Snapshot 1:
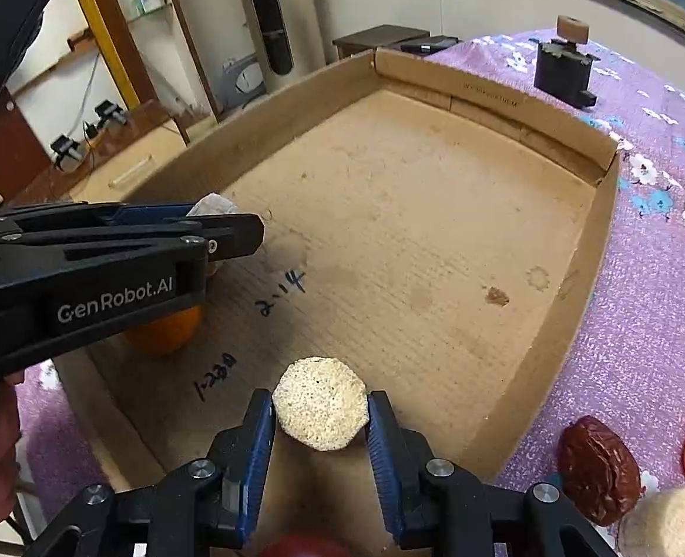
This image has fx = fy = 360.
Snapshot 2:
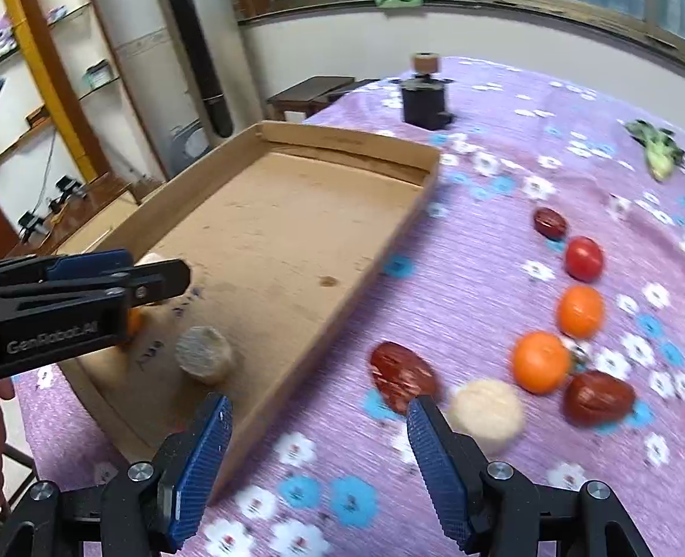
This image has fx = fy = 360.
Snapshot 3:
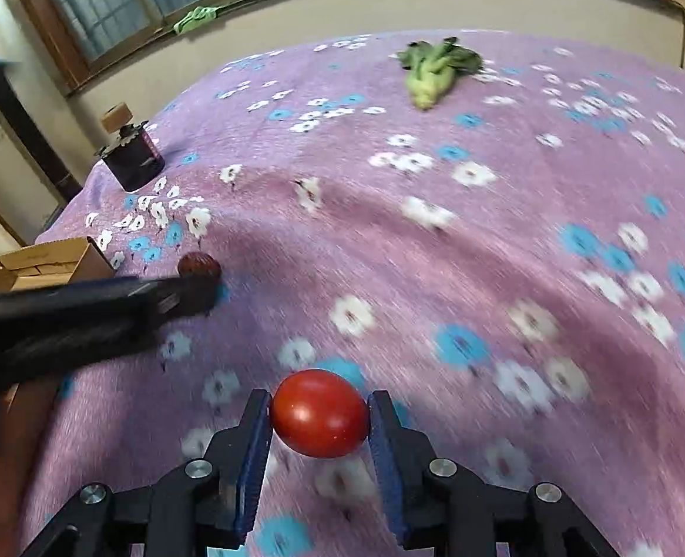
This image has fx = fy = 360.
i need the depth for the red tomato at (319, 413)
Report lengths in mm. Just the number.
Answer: 102
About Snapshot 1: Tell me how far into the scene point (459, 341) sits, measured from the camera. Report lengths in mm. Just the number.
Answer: 145
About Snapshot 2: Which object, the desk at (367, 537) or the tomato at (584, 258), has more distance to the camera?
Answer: tomato
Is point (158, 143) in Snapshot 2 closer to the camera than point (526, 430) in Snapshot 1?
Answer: nope
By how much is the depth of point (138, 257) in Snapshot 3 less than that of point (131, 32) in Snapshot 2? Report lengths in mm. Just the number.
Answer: 1117
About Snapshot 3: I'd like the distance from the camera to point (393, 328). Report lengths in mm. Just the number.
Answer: 157
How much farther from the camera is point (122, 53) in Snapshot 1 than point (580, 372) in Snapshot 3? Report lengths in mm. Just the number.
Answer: 1132
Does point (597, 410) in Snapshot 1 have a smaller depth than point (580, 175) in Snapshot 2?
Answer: yep
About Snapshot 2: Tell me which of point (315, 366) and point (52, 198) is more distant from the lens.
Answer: point (52, 198)
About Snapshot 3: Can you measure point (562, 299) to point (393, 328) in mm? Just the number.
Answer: 74
